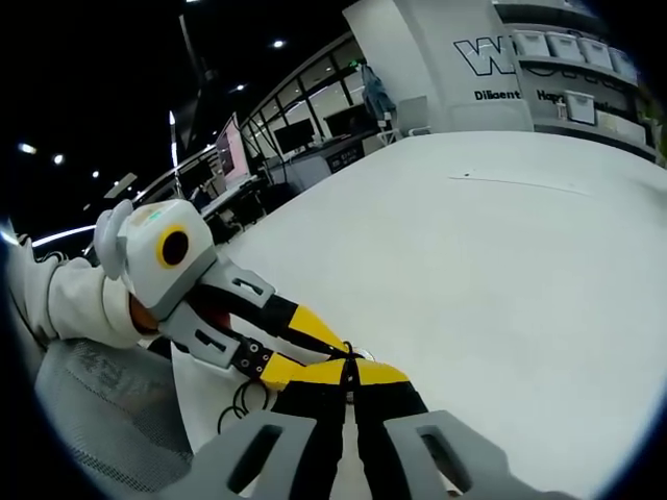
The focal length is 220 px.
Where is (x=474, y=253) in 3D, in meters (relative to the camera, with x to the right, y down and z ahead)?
(0.139, -0.003, 0.203)

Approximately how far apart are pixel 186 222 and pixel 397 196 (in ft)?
1.160

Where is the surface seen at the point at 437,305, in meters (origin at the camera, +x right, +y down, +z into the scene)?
(0.081, 0.042, 0.174)

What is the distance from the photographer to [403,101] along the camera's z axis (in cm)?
179.2

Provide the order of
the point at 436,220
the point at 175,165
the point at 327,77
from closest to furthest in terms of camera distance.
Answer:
the point at 436,220
the point at 327,77
the point at 175,165

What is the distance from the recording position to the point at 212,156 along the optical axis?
445.5 cm

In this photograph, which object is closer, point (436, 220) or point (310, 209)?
point (436, 220)

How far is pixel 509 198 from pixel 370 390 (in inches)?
13.01

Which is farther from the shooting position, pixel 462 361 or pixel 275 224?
pixel 275 224

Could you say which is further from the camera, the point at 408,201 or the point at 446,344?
the point at 408,201

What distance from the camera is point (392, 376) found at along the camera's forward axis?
0.265ft

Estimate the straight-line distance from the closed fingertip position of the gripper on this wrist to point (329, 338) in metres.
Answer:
0.023

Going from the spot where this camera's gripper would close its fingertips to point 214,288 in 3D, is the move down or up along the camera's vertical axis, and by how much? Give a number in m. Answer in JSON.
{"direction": "up", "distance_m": 0.038}

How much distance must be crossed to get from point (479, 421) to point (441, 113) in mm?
2401

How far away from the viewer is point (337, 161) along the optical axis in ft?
6.805

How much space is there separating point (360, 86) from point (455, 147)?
10.506 feet

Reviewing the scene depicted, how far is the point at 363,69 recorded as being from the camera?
5.636 feet

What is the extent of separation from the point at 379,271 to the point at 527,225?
0.645 ft

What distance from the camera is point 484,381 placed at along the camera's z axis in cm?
10.6

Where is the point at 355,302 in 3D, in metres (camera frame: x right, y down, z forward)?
(0.013, 0.045, 0.216)

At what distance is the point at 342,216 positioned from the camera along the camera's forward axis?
0.404m

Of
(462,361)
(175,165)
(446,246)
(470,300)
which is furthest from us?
(175,165)

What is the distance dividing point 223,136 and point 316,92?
3.626m

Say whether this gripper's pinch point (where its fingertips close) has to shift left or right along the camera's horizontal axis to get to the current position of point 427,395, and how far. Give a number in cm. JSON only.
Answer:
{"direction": "right", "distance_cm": 5.2}

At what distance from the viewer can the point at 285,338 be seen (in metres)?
0.149

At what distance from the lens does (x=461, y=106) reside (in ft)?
2.450

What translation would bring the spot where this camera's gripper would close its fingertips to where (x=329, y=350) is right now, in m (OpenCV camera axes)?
(-0.013, 0.003, 0.018)
